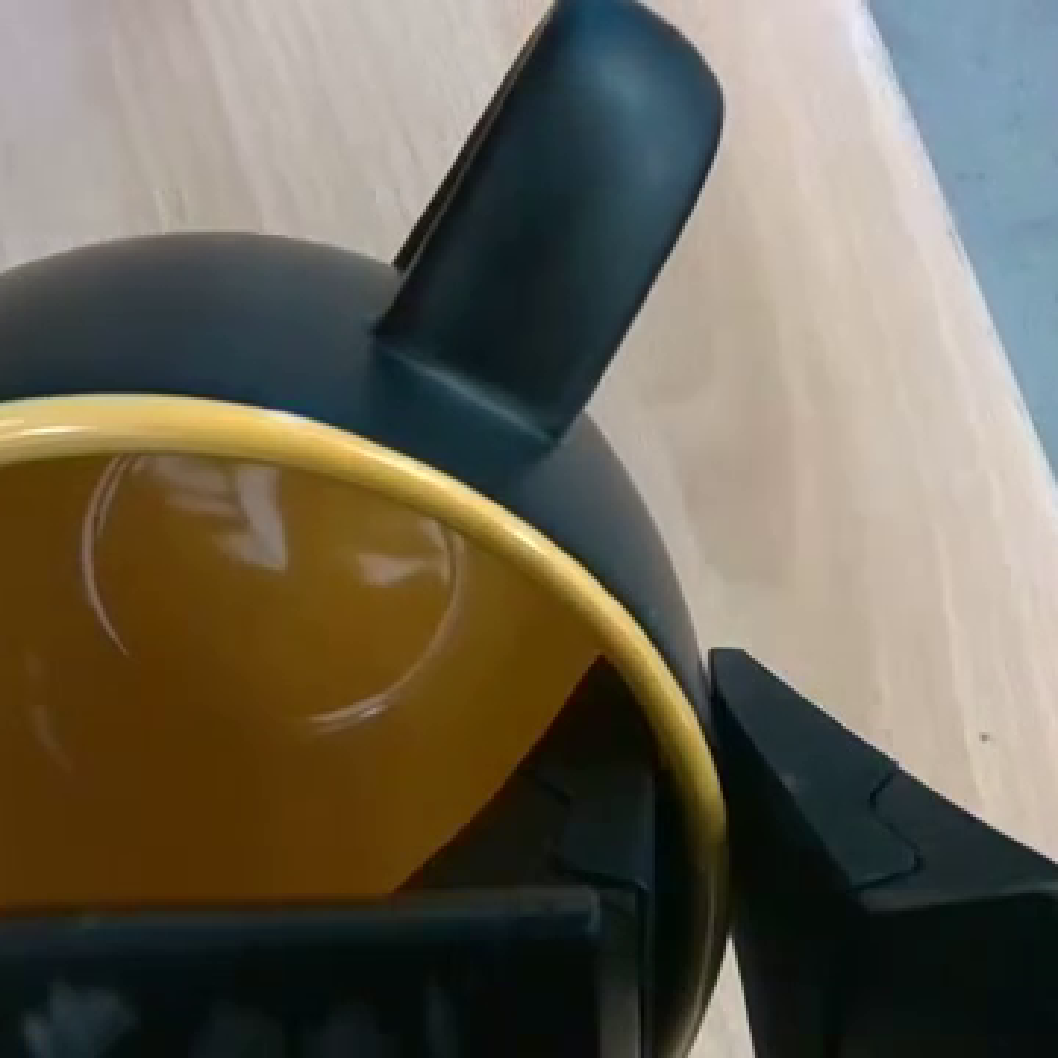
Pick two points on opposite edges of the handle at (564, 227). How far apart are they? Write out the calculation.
Actual size: about 2.1 cm
Endpoints: (456, 163), (653, 281)
Size in pixels = sqrt((653 - 456)^2 + (281 - 163)^2) = 230 px
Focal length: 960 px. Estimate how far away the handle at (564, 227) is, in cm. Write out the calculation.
Depth = focal length * actual size / size in pixels = 960 * 2.1 / 230 = 8.8 cm
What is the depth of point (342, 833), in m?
0.143
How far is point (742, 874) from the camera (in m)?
0.087
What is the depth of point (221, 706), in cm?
14.5
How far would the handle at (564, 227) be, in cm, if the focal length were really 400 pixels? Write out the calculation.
Depth = focal length * actual size / size in pixels = 400 * 2.1 / 230 = 3.7 cm
